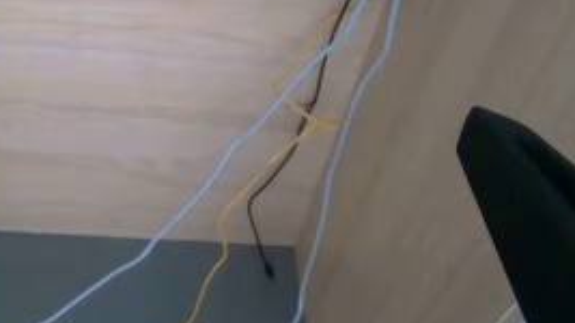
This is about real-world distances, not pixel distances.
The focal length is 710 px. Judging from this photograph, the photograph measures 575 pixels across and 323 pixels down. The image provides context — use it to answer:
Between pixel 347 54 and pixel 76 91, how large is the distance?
0.395 metres

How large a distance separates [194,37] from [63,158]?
31.9 centimetres

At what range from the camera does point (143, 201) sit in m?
1.237

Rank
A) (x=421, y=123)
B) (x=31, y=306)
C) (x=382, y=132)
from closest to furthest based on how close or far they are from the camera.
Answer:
(x=421, y=123) → (x=382, y=132) → (x=31, y=306)

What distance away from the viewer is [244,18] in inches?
38.80

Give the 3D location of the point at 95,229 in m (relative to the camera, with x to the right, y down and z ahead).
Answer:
(-0.348, 0.127, 1.278)

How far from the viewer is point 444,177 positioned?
2.695ft

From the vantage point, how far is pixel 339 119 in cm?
113.0

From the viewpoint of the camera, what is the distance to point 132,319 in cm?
119.7

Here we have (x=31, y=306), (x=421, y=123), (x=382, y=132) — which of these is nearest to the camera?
(x=421, y=123)

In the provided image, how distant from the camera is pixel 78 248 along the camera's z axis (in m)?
1.257

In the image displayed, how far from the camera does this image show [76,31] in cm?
96.1

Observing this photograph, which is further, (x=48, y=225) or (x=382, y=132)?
(x=48, y=225)

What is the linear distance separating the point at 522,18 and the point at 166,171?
0.650 metres

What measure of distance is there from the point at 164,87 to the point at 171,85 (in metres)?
0.011

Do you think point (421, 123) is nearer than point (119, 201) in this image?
Yes

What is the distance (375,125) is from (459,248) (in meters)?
0.270

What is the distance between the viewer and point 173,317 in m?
1.217

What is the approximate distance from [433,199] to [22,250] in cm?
74.6

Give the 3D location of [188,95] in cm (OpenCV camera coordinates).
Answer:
(-14.8, -9.6, 107.1)

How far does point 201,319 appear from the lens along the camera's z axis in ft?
4.021

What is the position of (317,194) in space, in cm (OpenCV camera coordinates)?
(4.6, 5.9, 123.7)

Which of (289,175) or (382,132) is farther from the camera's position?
(289,175)
